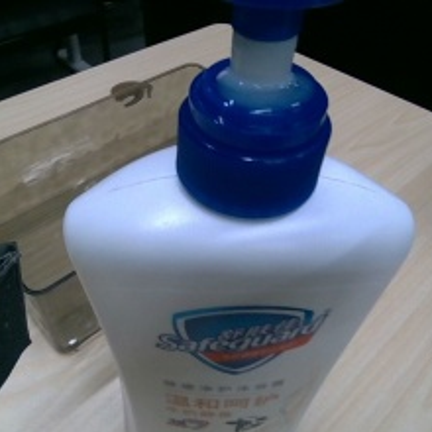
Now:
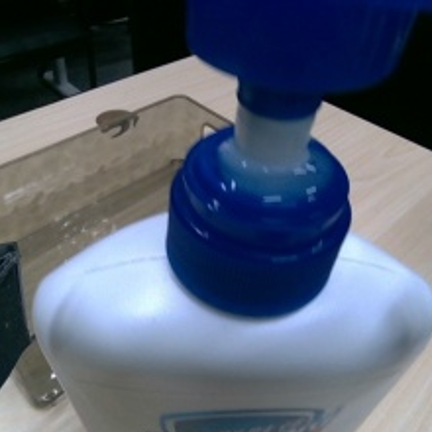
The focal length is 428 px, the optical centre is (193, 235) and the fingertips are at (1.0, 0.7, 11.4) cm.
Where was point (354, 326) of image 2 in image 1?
[339, 233]
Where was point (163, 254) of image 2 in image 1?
[174, 173]
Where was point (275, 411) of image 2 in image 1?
[271, 308]
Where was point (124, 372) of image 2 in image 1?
[143, 272]
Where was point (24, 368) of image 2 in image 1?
[51, 317]
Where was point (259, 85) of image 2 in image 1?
[249, 10]
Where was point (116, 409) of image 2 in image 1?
[136, 311]
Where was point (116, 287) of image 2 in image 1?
[135, 201]
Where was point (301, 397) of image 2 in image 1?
[293, 294]
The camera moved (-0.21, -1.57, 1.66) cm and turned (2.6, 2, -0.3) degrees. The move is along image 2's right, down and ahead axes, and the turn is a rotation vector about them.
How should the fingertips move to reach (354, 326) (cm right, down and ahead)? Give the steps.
Match in image 1: (339, 233)
Lens distortion: small
Without the rotation = (339, 233) rotated by (-2.6, -2, 0.3) degrees = (323, 253)
Disparity in y = 253 − 326 = -73 px
Pixels from centre = 253 − 235 = 18 px
Depth = (focal length × move down − pixels from centre × move ahead) ÷ disparity = (428 × (-1.57) − 18 × 1.66) ÷ (-73) = (-671.96 − 29.88) ÷ (-73) = -701.84 ÷ (-73) = 9.6 cm
Right of the camera = (x − centre x) × depth ÷ focal length = (354 − 193) × 9.6 ÷ 428 = 3.6 cm
Down from the camera = (y − centre y) × depth ÷ focal length = (326 − 235) × 9.6 ÷ 428 = 2.0 cm
From the fingertips = (right, down, depth) − fingertips = (3.6, 2.0, 9.6) − (1.0, 0.7, 11.4) = (2.6, 1.3, -1.8) cm
Would the fingertips close on that exact spot? maybe
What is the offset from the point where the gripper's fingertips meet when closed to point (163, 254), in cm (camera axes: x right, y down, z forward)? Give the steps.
Match in image 1: (174, 173)
Lens distortion: small
Without the rotation = (174, 173) rotated by (-2.6, -2, 0.3) degrees = (159, 192)
Disparity in y = 192 − 254 = -62 px
Pixels from centre = 192 − 235 = -43 px
Depth = (focal length × move down − pixels from centre × move ahead) ÷ disparity = (428 × (-1.57) − (-43) × 1.66) ÷ (-62) = (-671.96 − (-71.38)) ÷ (-62) = -600.58 ÷ (-62) = 9.7 cm
Right of the camera = (x − centre x) × depth ÷ focal length = (163 − 193) × 9.7 ÷ 428 = -0.7 cm
Down from the camera = (y − centre y) × depth ÷ focal length = (254 − 235) × 9.7 ÷ 428 = 0.4 cm
From the fingertips = (right, down, depth) − fingertips = (-0.7, 0.4, 9.7) − (1.0, 0.7, 11.4) = (-1.7, -0.3, -1.7) cm
Would the fingertips close on that exact spot? yes
